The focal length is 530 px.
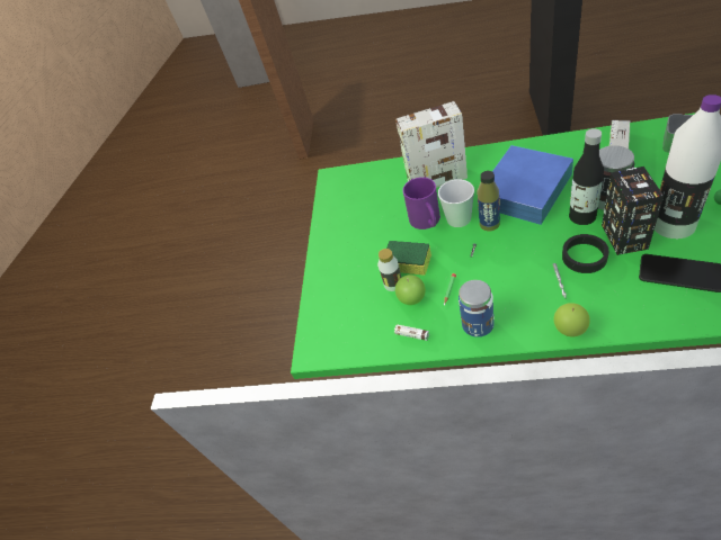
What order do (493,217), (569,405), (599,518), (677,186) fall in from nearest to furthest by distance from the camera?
1. (569,405)
2. (599,518)
3. (677,186)
4. (493,217)

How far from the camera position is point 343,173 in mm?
1511

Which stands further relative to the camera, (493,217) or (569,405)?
(493,217)

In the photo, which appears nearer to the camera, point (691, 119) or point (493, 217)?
point (691, 119)

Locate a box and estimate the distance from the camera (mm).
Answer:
(434, 144), 1287 mm

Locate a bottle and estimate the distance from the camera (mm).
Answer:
(692, 170), 985 mm

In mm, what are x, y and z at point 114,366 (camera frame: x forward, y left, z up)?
(2281, 1046, -410)

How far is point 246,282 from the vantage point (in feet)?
7.971

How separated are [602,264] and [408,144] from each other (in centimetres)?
51.7

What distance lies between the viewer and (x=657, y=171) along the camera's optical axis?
125.5 centimetres

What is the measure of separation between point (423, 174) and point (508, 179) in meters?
0.213

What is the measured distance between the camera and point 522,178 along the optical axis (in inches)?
49.87

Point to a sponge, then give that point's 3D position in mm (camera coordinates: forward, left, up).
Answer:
[411, 255], at (1198, -117, 32)

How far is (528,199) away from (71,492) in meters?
1.873

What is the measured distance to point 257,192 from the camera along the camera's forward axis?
2.845 m

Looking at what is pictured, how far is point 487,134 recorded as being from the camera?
274.4 centimetres

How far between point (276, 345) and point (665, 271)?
1.489 metres

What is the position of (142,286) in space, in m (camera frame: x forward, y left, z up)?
(2.567, 1.043, -0.078)

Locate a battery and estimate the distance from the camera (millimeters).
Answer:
(411, 332), 1091 millimeters

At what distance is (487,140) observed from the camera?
271.4cm

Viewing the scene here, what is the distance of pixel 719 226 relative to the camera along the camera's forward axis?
1.115 meters
